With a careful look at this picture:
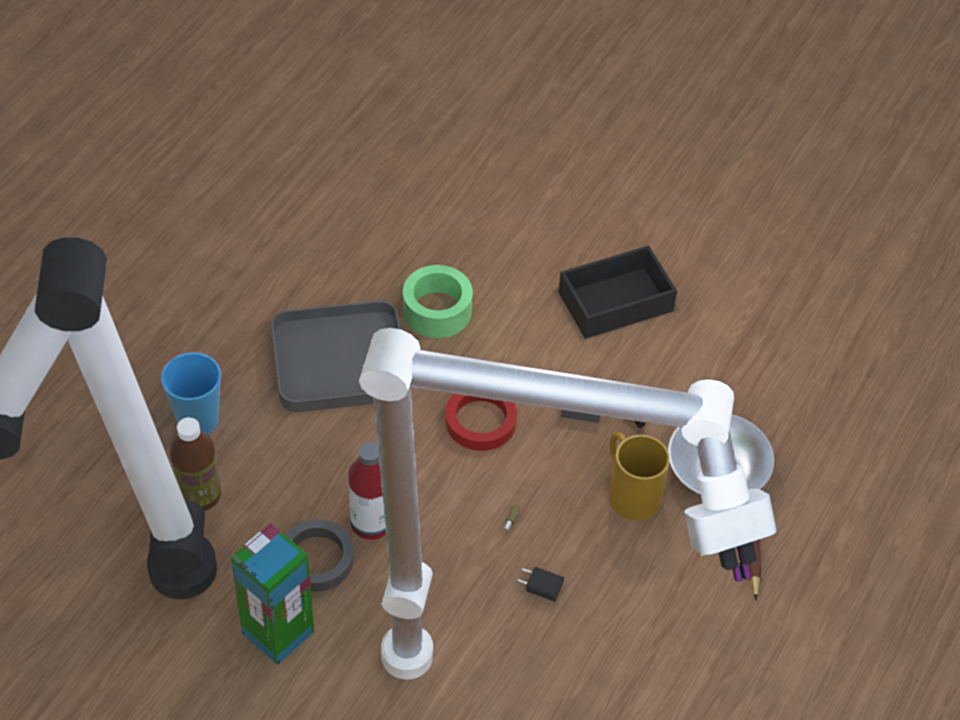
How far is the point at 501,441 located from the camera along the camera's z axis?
2.591 m

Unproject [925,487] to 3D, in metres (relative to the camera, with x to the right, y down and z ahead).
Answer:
(0.656, 0.188, 2.581)

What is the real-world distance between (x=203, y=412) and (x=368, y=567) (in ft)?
1.093

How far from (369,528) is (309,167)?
2.421 ft

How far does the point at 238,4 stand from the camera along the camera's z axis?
10.411 feet

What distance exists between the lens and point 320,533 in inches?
97.90

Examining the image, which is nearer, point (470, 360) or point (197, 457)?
point (470, 360)

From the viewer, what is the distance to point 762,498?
79.72 inches

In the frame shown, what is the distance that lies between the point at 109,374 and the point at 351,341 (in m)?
0.703

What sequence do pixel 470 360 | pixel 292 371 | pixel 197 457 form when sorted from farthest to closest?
pixel 292 371
pixel 197 457
pixel 470 360

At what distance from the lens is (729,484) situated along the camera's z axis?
2005 mm

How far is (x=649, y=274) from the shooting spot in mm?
2805

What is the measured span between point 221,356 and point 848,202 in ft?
3.515

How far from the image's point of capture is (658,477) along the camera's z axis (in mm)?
2452

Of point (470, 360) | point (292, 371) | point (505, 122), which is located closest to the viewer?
point (470, 360)

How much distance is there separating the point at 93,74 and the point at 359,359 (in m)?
0.786

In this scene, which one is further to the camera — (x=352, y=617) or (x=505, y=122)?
(x=505, y=122)

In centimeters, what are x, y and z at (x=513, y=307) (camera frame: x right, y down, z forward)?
(5.3, -8.3, 276.3)

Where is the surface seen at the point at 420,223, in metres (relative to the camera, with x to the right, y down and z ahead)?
(-0.097, -0.223, 2.865)

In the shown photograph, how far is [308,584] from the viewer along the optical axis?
229.4 cm

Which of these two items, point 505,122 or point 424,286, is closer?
point 424,286

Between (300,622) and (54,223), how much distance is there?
0.879m

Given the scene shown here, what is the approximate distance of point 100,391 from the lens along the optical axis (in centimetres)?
206.9
